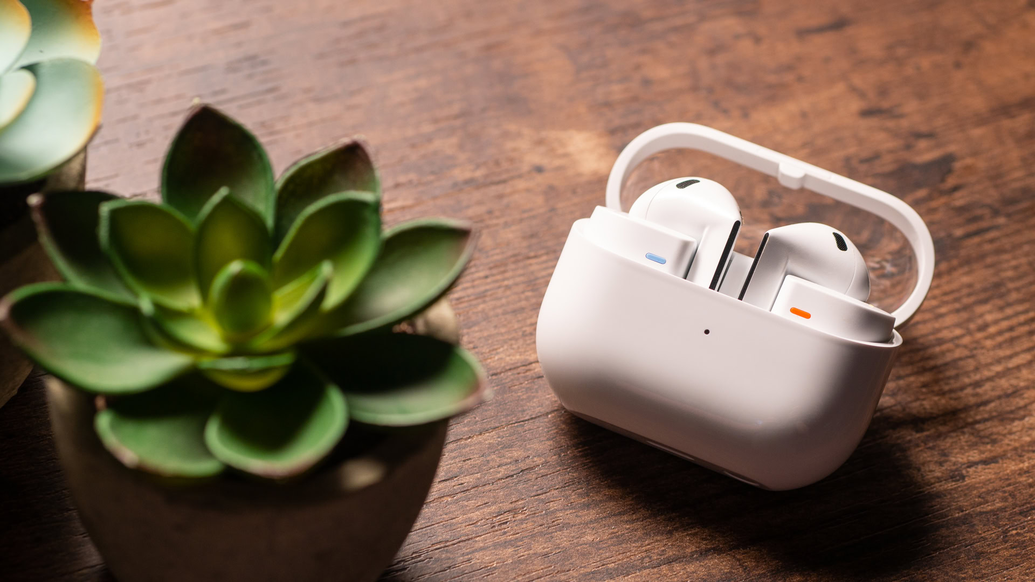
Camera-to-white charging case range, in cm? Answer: 21.0 centimetres
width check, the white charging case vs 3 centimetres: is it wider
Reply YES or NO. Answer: YES
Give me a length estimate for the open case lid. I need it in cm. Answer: 5.6 centimetres
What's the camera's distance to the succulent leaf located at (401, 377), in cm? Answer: 17.6 centimetres
